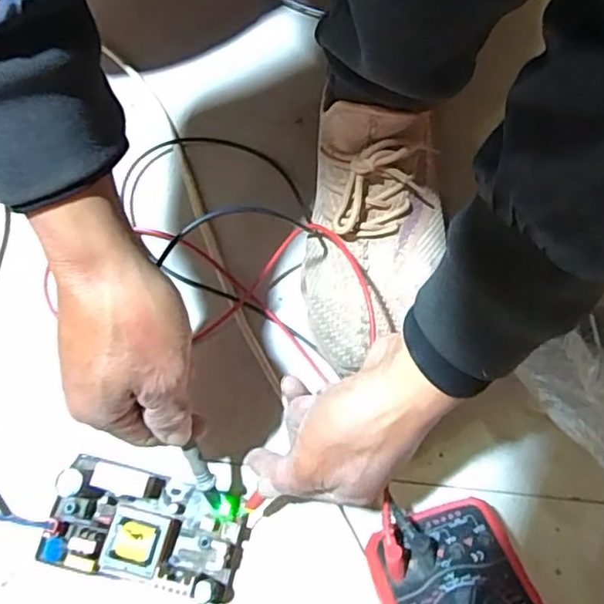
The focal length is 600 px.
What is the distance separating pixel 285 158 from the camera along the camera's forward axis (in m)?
0.523

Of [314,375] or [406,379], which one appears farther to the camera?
[314,375]

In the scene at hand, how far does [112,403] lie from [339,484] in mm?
127

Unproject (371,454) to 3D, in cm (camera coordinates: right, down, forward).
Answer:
(3.7, 7.8, 32.4)

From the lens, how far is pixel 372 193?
416mm

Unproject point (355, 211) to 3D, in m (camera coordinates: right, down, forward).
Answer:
(0.037, -0.062, 0.406)

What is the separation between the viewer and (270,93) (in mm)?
547

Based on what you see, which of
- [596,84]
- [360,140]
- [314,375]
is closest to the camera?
[596,84]

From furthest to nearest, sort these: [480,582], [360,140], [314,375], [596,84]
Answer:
[314,375]
[360,140]
[480,582]
[596,84]

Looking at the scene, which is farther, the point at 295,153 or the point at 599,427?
the point at 295,153

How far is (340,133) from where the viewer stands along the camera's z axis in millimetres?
406

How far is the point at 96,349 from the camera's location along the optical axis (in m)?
0.305

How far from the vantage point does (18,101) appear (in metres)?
0.255

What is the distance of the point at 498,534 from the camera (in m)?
0.383

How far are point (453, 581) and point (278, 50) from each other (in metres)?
0.462

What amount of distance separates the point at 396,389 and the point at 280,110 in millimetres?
325

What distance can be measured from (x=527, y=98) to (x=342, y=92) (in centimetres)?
17.0

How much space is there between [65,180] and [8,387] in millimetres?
266

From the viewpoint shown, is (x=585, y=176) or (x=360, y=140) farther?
(x=360, y=140)

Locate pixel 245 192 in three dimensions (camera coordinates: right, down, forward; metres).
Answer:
(-0.048, -0.095, 0.515)

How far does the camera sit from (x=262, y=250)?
19.19 inches

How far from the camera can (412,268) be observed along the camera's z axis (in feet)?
1.413

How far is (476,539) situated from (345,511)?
0.090m
